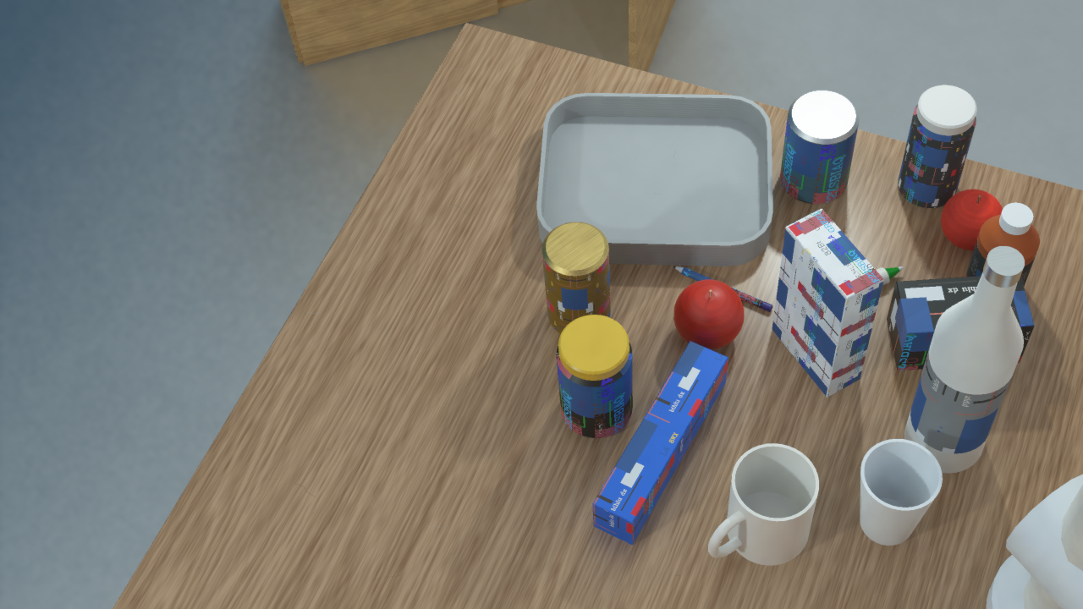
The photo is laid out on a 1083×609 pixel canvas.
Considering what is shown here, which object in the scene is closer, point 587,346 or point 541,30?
point 587,346

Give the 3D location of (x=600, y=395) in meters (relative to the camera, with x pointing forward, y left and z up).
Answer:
(1.425, -0.056, -0.086)

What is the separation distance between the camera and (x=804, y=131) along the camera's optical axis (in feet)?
5.13

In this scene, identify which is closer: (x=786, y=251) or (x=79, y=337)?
(x=786, y=251)

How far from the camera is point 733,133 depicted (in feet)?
5.60

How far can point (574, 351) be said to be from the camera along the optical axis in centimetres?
141.1

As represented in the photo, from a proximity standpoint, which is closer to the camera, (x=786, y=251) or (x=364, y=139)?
(x=786, y=251)

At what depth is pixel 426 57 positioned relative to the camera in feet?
9.55

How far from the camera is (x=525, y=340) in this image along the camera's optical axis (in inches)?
61.80

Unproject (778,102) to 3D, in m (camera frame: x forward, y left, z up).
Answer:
(2.798, -0.441, 0.375)

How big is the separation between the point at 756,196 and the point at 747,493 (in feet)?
1.20

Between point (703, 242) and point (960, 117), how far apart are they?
11.36 inches

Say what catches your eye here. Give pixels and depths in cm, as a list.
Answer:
- mug [770, 495]: 145.2 cm
- tray [660, 176]: 167.7 cm

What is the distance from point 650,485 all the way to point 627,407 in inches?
3.76

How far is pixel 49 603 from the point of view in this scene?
2.31 meters

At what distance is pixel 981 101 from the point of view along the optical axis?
9.103 feet

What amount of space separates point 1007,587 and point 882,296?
1.147ft

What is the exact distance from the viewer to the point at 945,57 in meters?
2.84
